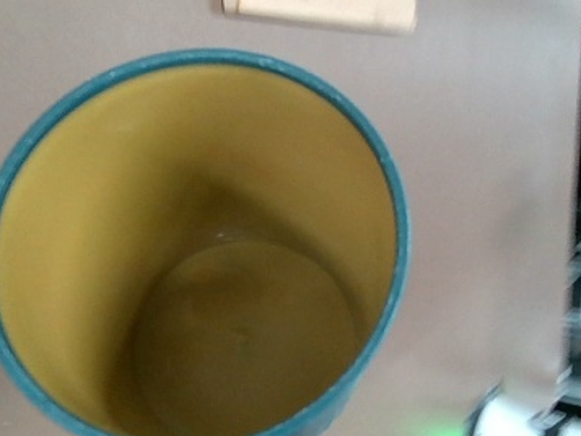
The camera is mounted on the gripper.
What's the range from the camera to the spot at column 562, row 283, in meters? 1.661 m
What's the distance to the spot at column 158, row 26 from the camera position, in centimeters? 47.4 cm
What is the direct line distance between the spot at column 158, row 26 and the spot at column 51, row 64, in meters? 0.097 m
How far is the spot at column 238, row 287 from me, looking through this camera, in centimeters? 20.8 cm
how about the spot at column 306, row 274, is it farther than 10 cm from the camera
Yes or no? Yes
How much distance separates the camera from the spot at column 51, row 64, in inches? 16.0 in
